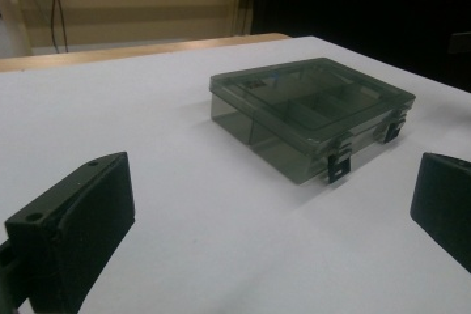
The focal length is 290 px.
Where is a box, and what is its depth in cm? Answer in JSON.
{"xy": [306, 109], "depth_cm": 26.0}
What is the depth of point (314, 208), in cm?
22.0
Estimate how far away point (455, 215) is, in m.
0.081
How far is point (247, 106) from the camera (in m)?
0.249
